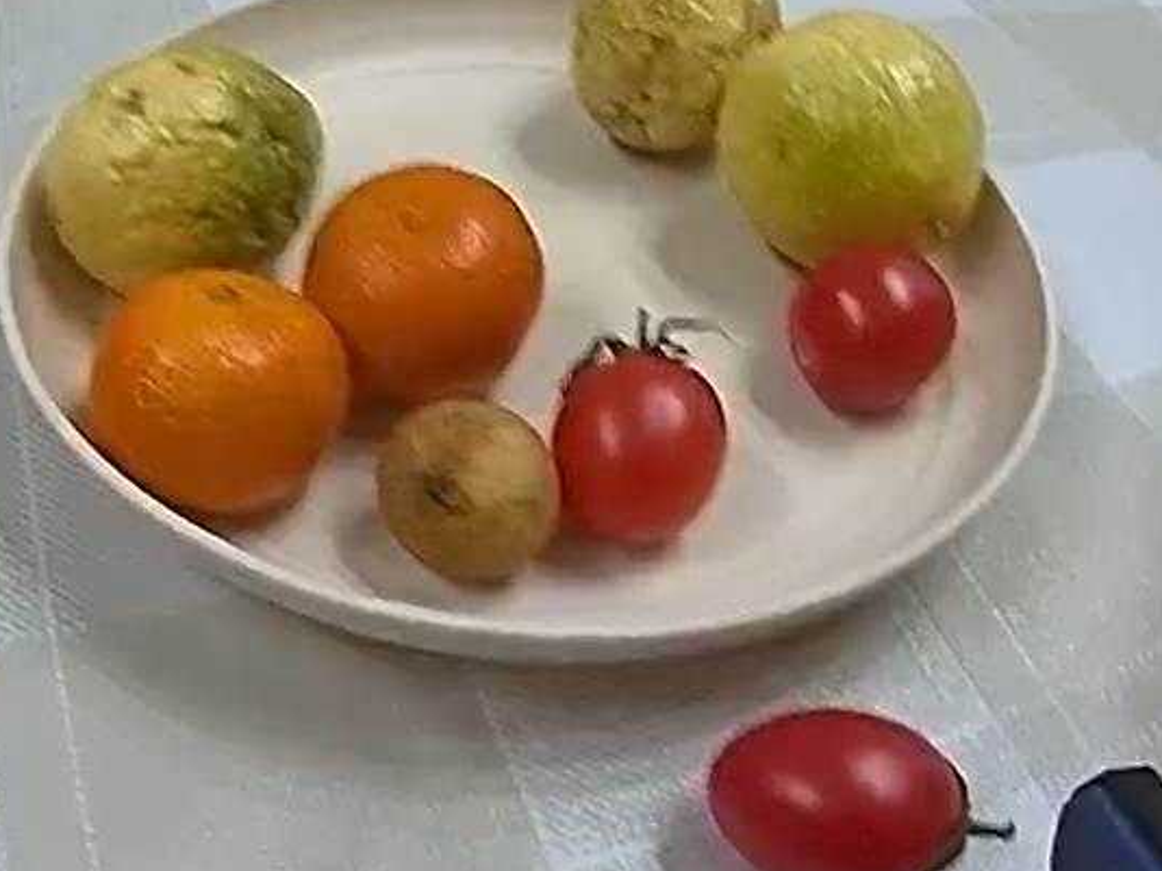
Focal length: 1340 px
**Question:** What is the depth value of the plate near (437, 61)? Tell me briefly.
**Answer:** About 31.2 cm from the camera.

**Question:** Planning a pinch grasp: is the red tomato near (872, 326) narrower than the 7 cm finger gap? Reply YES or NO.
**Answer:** YES

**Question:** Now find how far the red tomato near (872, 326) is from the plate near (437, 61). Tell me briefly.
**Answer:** Best guess: 13.4 cm.

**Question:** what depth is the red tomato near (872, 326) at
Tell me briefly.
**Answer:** The red tomato near (872, 326) sits about 22.8 cm away.

